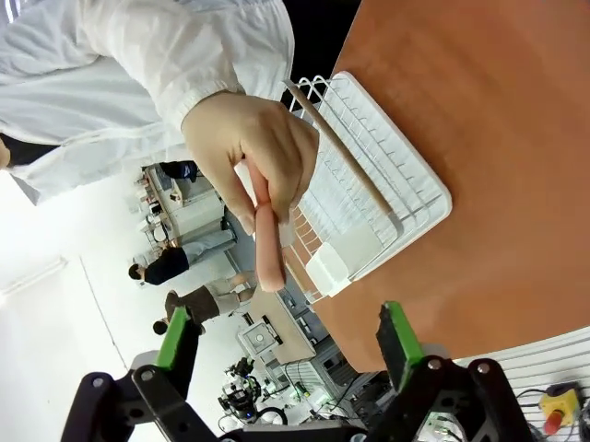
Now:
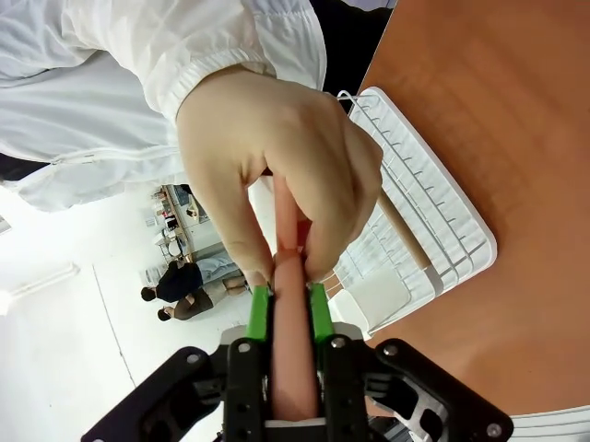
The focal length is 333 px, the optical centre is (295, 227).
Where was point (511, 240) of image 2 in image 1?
[463, 193]
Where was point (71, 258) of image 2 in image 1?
[58, 251]
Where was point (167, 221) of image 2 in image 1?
[151, 207]
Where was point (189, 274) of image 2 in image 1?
[175, 256]
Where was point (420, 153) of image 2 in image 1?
[384, 125]
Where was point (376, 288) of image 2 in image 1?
[352, 240]
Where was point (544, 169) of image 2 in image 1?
[484, 133]
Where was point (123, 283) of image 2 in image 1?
[111, 271]
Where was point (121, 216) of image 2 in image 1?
[105, 206]
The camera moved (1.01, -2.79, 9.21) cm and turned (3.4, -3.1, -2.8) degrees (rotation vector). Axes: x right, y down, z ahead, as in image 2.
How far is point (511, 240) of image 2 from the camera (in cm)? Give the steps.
In image 1: (463, 193)
Lens distortion: too large to triangulate
Depth by eye ≈ 35.9 cm
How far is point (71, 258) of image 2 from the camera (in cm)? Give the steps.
In image 1: (58, 251)
Lens distortion: too large to triangulate
Depth by eye ≈ 439.4 cm
